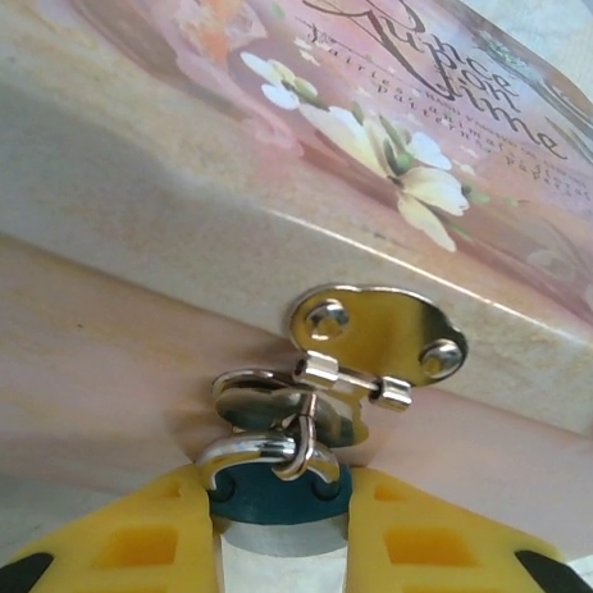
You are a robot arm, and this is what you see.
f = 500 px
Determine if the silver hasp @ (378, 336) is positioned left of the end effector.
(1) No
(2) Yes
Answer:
1
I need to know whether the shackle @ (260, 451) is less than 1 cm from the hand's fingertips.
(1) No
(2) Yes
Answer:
1
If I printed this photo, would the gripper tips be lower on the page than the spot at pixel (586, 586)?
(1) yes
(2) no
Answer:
2
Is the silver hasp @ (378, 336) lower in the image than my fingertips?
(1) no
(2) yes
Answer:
1
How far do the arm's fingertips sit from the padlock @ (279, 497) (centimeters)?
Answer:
1.1 cm
